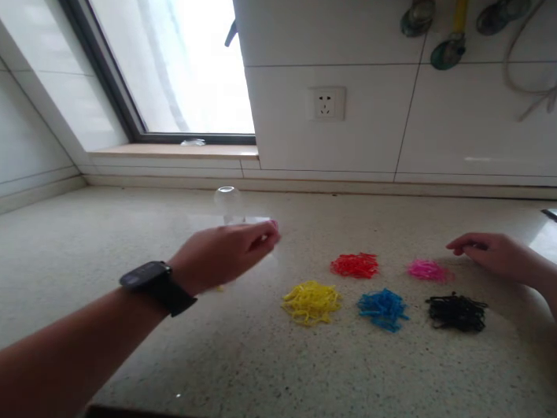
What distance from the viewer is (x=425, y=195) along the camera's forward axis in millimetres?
604

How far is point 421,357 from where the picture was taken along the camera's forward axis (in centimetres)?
23.0

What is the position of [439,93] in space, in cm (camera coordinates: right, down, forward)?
(33.0, -31.7, 46.4)

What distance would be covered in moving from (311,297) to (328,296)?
0.074ft

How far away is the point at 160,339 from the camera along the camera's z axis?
0.302 meters

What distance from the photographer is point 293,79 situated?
0.530 m

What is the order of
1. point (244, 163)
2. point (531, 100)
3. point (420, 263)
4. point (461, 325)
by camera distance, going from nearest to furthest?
point (461, 325), point (420, 263), point (531, 100), point (244, 163)

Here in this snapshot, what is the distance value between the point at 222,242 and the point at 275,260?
6.23 inches

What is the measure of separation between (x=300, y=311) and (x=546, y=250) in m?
0.459

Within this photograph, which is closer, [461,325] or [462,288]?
[461,325]

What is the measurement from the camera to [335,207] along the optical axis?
0.583 meters

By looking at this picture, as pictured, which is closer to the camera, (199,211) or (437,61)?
(437,61)

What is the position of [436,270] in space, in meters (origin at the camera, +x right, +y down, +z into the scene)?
(0.237, 0.123, 0.334)

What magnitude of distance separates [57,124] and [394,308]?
38.40 inches

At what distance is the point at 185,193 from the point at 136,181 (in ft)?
0.595

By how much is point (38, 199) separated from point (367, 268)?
884 millimetres

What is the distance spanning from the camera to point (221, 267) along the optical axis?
0.281 meters

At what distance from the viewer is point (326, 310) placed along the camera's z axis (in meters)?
0.301

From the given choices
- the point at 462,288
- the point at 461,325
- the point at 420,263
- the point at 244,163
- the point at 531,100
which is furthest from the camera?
the point at 244,163

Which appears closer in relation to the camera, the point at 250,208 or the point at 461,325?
the point at 461,325

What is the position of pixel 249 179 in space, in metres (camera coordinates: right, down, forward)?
(-0.076, -0.110, 0.712)

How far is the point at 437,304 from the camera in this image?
0.927 ft

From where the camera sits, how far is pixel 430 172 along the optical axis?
0.574 m
